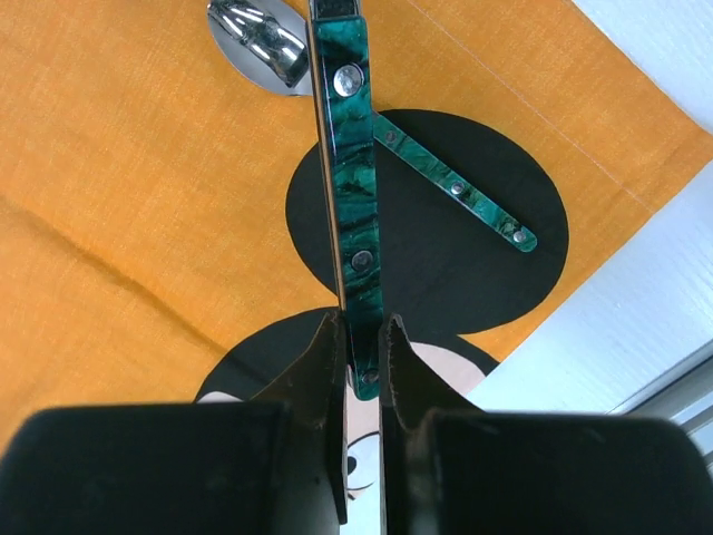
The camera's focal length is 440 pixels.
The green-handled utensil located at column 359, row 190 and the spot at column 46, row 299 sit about 11.3 inches from each other.
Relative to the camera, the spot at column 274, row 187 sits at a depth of 10.1 inches.
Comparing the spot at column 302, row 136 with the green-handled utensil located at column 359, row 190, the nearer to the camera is the green-handled utensil located at column 359, row 190.
